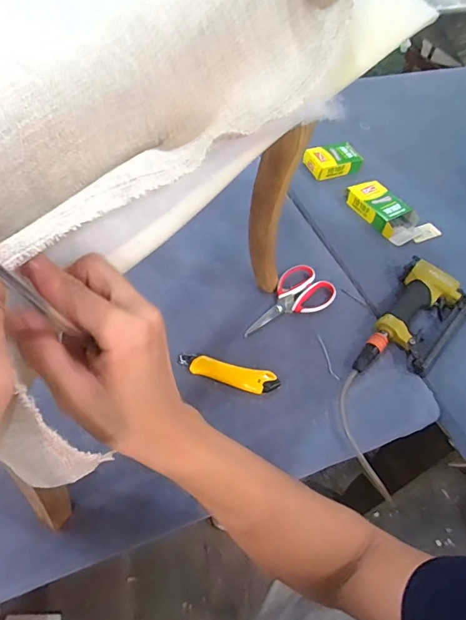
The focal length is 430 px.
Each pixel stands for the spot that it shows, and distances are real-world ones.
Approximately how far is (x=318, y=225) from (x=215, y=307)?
31.3 centimetres

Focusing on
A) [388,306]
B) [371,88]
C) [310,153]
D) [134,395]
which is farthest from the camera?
[371,88]

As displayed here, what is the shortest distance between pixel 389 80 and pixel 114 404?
134.0 cm

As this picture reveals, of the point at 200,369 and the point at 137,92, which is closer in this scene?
the point at 137,92

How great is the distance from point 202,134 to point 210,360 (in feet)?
1.306

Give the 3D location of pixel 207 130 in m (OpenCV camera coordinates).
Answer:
(-0.020, -0.139, 0.329)

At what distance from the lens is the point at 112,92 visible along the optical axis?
26.2 cm

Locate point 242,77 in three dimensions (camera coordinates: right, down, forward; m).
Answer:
(0.007, -0.181, 0.331)

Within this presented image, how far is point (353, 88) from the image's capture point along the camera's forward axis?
122.7cm

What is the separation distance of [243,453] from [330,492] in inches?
44.00

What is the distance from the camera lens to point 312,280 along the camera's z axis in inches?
31.13

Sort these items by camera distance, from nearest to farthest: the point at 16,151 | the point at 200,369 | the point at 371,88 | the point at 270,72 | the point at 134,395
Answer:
the point at 16,151 < the point at 134,395 < the point at 270,72 < the point at 200,369 < the point at 371,88

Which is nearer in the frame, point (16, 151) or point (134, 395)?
point (16, 151)

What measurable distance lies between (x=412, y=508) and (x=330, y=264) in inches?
35.61

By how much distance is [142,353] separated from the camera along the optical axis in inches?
9.93

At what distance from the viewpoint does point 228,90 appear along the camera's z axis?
0.328m

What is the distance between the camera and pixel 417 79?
1.293 metres

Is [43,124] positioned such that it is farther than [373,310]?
No

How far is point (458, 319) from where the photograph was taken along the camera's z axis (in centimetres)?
72.3

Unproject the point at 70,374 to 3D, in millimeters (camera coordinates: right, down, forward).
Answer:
(-94, 37, 246)

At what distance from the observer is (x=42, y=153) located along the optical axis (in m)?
0.237

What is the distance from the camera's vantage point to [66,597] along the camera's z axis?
3.537 feet

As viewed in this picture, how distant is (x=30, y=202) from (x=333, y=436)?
0.518m
